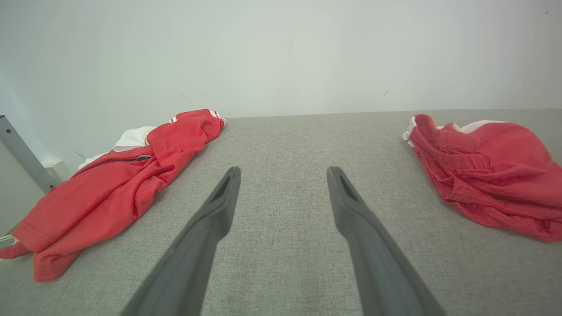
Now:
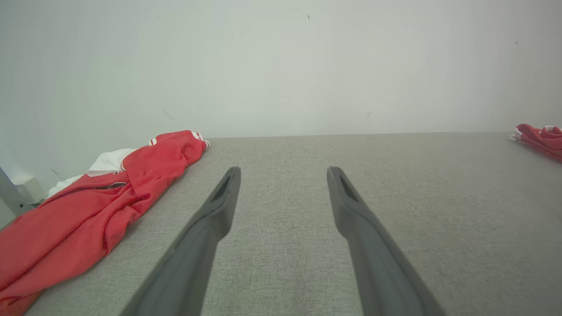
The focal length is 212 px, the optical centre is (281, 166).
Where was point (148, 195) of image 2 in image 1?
[173, 166]
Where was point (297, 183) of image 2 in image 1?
[315, 156]
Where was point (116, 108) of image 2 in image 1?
[135, 91]
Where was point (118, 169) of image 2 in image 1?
[143, 144]
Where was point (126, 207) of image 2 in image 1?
[153, 177]
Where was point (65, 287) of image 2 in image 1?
[100, 248]
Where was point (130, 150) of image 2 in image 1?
[152, 127]
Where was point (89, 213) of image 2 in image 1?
[119, 182]
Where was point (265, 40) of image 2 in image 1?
[280, 16]
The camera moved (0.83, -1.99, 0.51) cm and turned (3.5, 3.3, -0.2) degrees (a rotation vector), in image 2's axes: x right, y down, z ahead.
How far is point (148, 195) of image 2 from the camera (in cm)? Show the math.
In image 1: (173, 166)
Lens distortion: small
Corrected for the turn = (173, 166) rotated by (-3.5, -3.3, 0.2) degrees = (157, 179)
Parallax in y = 179 - 195 = -16 px
Pixels from centre = 179 - 166 = 13 px
Depth = (focal length · move down - pixels from centre · move ahead) / parallax = (212 · (-1.99) - 13 · 0.51) / (-16) = (-421.88 - 6.63) / (-16) = -428.51 / (-16) = 26.8 cm
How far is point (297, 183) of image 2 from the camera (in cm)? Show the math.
In image 1: (315, 156)
Lens distortion: small
Corrected for the turn = (315, 156) rotated by (-3.5, -3.3, 0.2) degrees = (303, 169)
Parallax in y = 169 - 183 = -14 px
Pixels from centre = 169 - 166 = 3 px
Depth = (focal length · move down - pixels from centre · move ahead) / parallax = (212 · (-1.99) - 3 · 0.51) / (-14) = (-421.88 - 1.53) / (-14) = -423.41 / (-14) = 30.2 cm
